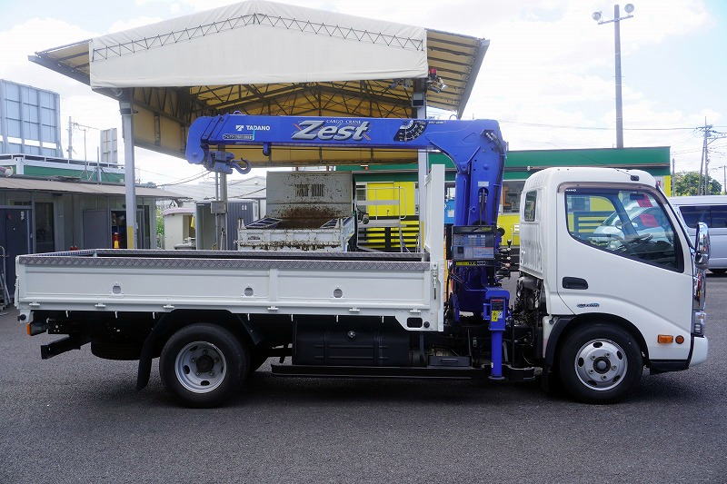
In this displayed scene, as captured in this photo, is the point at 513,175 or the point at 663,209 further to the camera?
the point at 513,175

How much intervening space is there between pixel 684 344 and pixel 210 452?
14.6 feet

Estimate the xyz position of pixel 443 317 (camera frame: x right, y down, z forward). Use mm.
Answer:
(752, 713, 5867)

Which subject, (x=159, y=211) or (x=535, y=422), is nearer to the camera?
(x=535, y=422)

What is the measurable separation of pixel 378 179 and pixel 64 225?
914cm

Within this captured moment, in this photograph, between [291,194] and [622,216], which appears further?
[291,194]

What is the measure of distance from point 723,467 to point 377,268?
10.2ft

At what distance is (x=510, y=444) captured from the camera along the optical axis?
16.5 ft

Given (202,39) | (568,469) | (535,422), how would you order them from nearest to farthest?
(568,469)
(535,422)
(202,39)

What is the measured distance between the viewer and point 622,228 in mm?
6023

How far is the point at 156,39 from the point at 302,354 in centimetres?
886

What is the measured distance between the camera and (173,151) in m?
16.8

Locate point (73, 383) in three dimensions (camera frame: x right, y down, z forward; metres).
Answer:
(-3.29, 1.61, 7.03)

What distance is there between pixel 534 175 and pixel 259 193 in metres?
31.9

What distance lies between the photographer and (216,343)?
5.89 m

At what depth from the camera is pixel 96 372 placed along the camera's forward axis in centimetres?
755

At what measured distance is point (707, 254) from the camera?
5.73 meters

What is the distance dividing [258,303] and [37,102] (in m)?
32.7

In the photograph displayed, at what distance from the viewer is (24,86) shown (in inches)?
1262

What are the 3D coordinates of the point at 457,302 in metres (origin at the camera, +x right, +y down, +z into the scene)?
(0.98, 0.64, 6.49)

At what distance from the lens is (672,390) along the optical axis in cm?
662

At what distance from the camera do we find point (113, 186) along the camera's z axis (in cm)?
1908

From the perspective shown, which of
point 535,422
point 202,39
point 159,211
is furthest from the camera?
point 159,211
